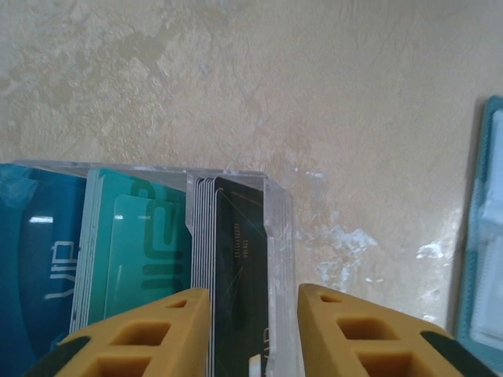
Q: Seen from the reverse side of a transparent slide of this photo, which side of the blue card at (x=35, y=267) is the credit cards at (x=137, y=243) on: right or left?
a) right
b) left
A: b
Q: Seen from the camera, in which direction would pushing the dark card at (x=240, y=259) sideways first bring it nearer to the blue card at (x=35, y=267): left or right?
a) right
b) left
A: b
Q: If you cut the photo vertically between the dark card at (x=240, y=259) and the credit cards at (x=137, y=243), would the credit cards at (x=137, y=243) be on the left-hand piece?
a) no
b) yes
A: b
